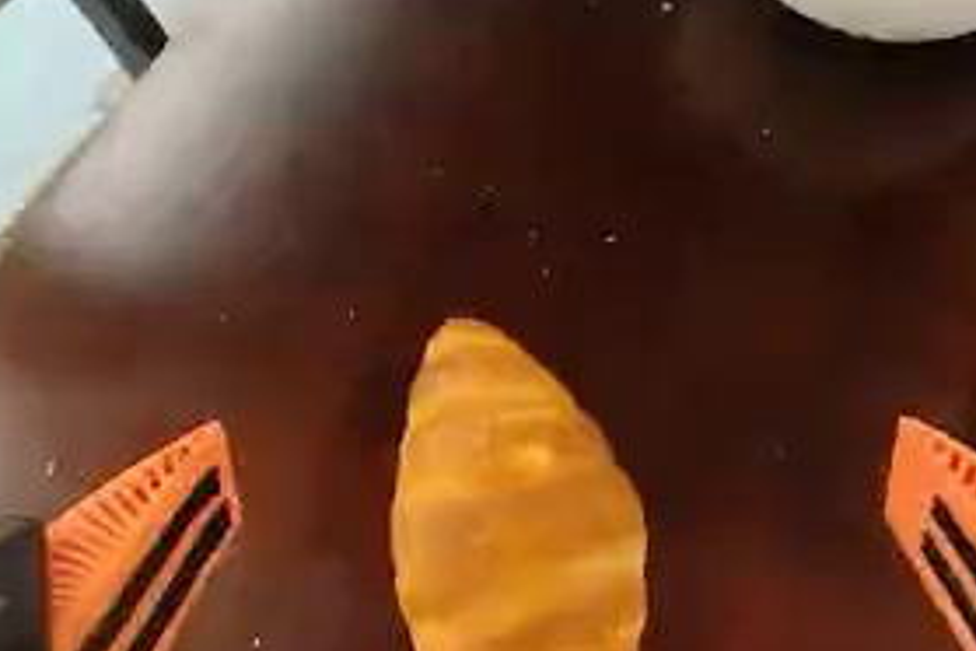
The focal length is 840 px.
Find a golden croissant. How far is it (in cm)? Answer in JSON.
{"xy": [515, 523], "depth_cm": 21.0}
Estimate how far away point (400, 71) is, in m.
0.349
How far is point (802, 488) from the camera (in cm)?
26.1
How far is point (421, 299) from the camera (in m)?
0.293
